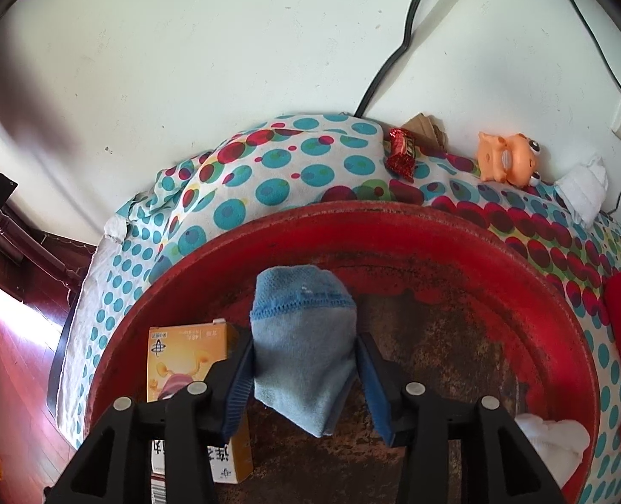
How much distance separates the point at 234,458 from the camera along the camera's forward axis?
8.9 cm

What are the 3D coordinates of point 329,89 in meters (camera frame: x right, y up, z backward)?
(0.019, 0.162, -0.225)

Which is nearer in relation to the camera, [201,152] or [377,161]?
[377,161]

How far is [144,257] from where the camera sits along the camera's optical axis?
0.38m

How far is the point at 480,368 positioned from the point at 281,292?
132 millimetres

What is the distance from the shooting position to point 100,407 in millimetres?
95

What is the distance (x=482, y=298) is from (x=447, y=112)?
17.9cm

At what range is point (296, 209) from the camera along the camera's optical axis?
0.15m

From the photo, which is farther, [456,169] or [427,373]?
[456,169]

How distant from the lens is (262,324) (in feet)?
0.35

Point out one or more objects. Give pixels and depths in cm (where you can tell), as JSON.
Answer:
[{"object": "red candy wrapper", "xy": [403, 153], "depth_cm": 20.3}, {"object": "orange box", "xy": [191, 357], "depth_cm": 11.7}, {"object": "white sock", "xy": [584, 186]}, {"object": "orange toy", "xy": [510, 157], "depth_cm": 17.8}, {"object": "light blue sock", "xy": [304, 340], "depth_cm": 10.3}, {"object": "worn red round tray", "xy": [395, 226], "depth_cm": 15.3}]

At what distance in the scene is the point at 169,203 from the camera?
36.8 cm

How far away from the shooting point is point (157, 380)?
0.11 meters

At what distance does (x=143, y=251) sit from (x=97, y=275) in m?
0.12

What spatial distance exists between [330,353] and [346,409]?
0.05 m

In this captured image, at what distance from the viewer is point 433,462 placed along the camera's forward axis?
42mm

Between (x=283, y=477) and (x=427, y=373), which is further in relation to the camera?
(x=427, y=373)

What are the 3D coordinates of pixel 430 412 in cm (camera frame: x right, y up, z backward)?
(3.6, -4.6, -6.0)
